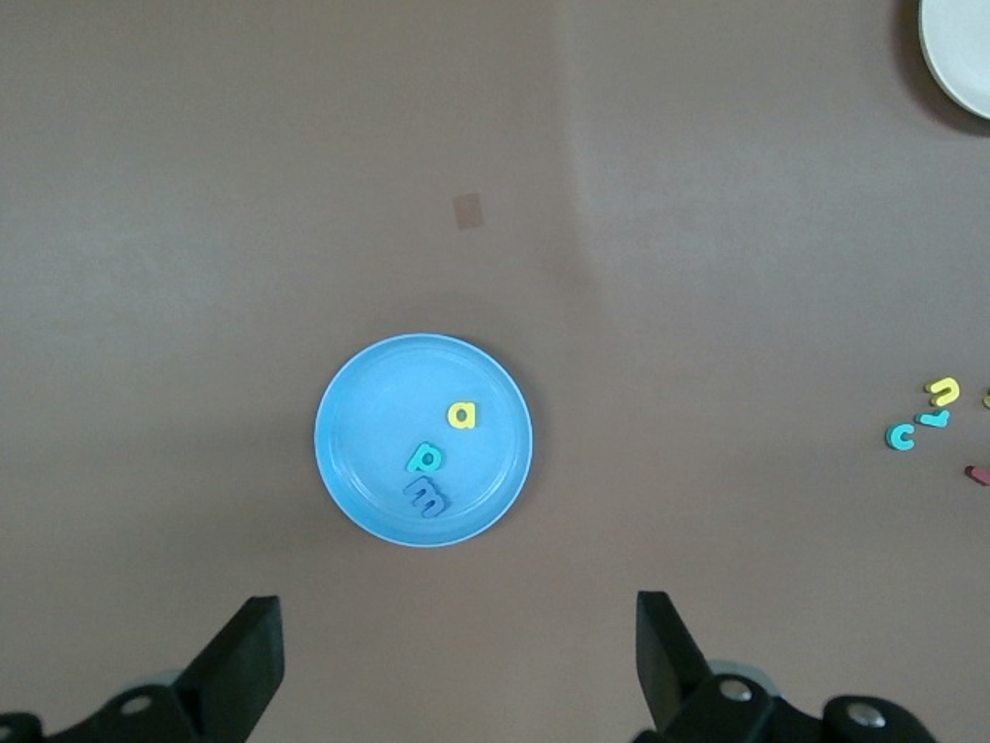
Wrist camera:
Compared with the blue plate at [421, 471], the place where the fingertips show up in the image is lower.
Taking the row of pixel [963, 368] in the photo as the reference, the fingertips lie below it.
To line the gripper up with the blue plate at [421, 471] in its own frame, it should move 6.4 cm to the left and 6.0 cm down.
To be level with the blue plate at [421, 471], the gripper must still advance 39.6 cm.
